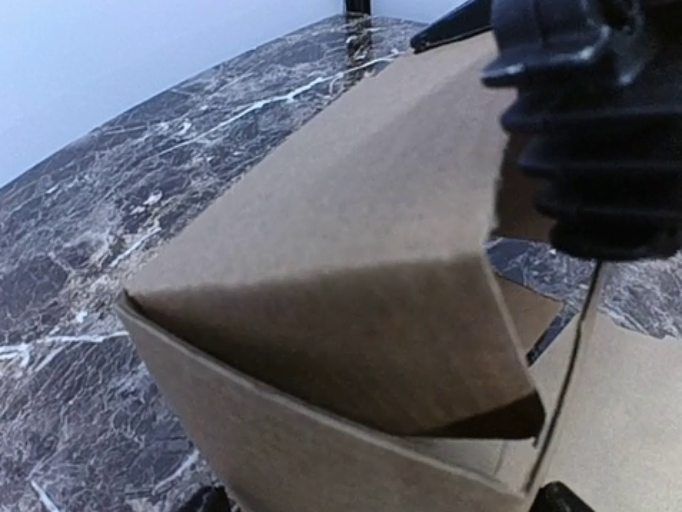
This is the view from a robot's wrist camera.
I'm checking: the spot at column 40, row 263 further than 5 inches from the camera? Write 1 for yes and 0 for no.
1

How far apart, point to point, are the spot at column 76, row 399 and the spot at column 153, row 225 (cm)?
The spot at column 153, row 225 lies at a distance from the spot at column 76, row 399 of about 13.2 centimeters.

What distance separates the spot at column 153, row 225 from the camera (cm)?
The range from the camera to the spot at column 153, row 225 is 30.7 centimeters.

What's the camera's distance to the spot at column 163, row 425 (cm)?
In camera coordinates, the spot at column 163, row 425 has a depth of 20.0 centimeters.

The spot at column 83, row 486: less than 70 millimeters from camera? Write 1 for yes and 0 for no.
0

